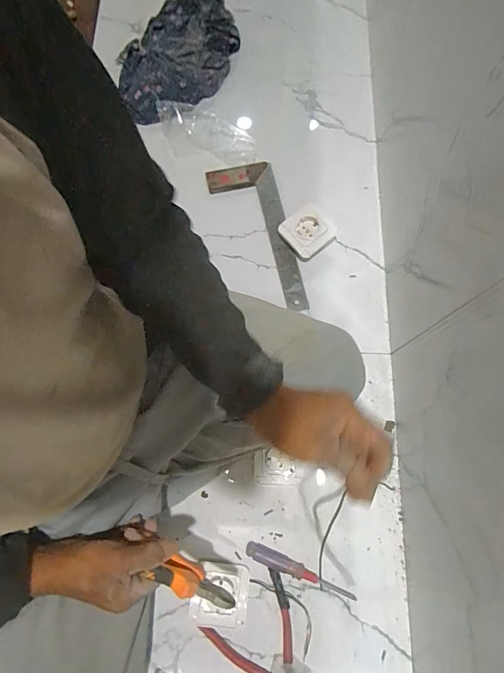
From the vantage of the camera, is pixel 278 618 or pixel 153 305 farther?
pixel 278 618

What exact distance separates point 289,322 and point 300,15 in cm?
79.7

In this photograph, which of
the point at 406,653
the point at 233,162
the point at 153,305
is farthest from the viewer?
the point at 233,162

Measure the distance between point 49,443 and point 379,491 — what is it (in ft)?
1.592

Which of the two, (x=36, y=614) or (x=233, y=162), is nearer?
(x=36, y=614)

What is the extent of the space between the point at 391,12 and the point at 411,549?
1133 mm

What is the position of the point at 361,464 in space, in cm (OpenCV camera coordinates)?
(9.3, 11.0, 31.7)

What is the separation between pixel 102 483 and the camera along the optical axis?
0.406 metres

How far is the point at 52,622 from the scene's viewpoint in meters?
0.375

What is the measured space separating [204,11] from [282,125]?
0.252m

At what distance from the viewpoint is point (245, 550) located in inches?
21.23

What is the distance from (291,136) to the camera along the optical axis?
2.767ft

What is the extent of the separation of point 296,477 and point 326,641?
0.746ft

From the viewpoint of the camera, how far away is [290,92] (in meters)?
0.816

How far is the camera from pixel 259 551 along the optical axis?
535mm

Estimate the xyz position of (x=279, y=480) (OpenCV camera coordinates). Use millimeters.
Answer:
(42, 223, 566)

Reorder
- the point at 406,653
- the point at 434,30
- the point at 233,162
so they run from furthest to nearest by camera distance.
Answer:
the point at 434,30 > the point at 233,162 > the point at 406,653

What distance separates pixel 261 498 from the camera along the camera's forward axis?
562 mm

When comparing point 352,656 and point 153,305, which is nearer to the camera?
point 153,305

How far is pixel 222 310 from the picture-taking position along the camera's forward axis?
14.33 inches

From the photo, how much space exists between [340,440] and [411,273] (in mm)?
354

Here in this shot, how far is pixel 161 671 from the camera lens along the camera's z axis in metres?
0.490

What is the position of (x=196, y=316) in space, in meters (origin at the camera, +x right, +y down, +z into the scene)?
(-0.053, -0.017, 0.356)
